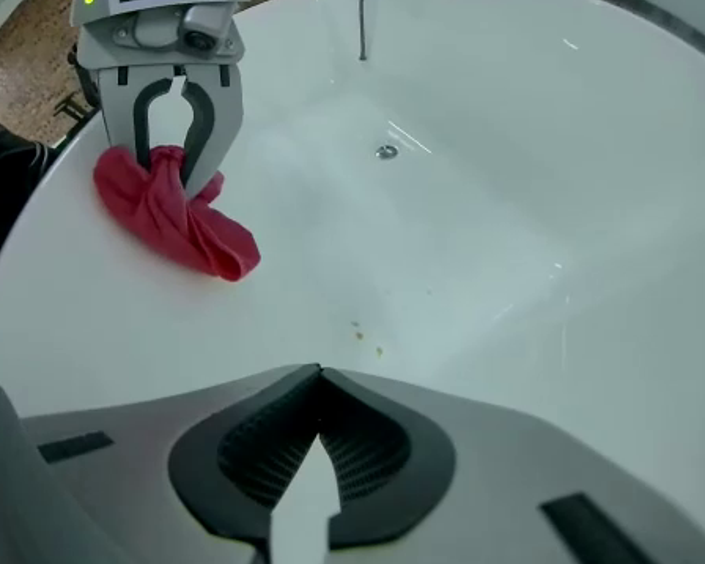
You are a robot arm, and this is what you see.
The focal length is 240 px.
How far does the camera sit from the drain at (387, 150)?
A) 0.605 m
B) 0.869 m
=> A) 0.605 m
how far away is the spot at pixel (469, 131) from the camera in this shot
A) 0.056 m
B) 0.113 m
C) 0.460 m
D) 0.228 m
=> C) 0.460 m
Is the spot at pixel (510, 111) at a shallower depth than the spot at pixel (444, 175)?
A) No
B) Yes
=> B) Yes
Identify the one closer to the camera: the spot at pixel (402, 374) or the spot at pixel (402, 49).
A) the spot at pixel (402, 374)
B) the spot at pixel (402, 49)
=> A) the spot at pixel (402, 374)
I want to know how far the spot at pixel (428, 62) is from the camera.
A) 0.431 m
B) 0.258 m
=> A) 0.431 m
